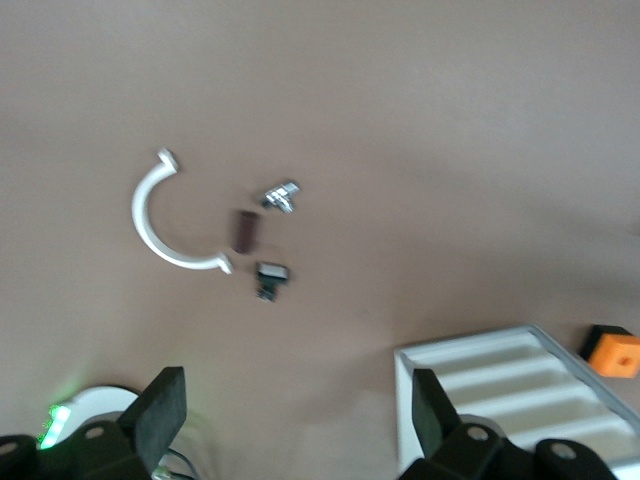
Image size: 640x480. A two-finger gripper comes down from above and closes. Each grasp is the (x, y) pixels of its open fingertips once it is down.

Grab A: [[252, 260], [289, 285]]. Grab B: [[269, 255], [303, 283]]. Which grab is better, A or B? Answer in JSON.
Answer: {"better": "A", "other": "slips"}

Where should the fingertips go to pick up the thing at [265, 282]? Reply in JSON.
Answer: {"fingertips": [[258, 301], [281, 260]]}

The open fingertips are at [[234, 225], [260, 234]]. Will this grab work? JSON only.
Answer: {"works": true}

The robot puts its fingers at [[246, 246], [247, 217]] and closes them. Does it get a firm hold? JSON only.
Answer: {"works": false, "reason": "too_narrow"}

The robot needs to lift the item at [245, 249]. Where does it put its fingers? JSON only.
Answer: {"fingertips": [[231, 229], [262, 235]]}

